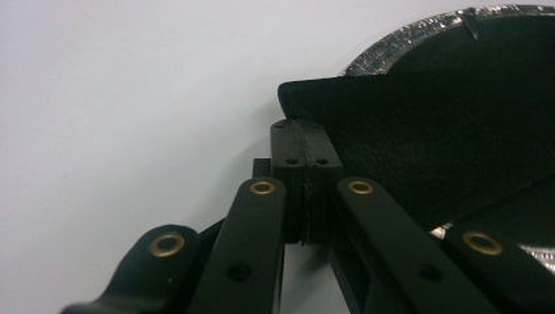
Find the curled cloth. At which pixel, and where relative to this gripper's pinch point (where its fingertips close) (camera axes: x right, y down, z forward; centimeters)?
(424, 151), offset (5.2, 0.2, 0.2)

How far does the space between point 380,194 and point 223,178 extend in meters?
0.066

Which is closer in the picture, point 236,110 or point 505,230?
point 505,230

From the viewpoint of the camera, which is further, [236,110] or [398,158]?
[236,110]

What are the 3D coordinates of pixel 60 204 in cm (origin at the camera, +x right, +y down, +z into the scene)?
(-8.5, 1.9, 11.1)

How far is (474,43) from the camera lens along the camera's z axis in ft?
0.430

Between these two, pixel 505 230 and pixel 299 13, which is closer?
pixel 505 230

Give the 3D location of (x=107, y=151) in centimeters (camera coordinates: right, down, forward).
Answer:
(-7.3, -0.3, 12.1)

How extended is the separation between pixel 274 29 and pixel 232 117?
2.31 inches

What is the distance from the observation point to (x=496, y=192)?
0.104 meters

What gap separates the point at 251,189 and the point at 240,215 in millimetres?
11

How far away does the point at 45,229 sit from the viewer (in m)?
0.107

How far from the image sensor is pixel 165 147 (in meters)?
0.122

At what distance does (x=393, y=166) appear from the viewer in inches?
4.19

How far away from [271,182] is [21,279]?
98 millimetres

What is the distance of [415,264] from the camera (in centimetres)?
5.2

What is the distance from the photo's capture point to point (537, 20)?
0.444 ft

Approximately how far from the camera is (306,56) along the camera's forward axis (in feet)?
0.476
